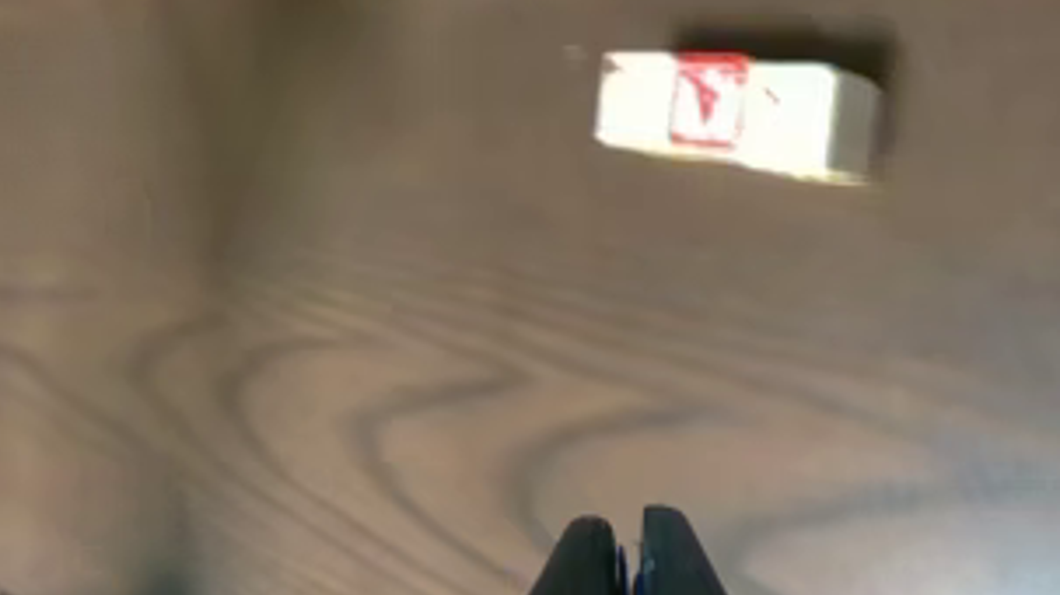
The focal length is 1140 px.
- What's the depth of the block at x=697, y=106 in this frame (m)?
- approximately 0.360 m
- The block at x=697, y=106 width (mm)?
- approximately 32 mm
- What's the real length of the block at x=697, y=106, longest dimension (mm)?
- approximately 94 mm
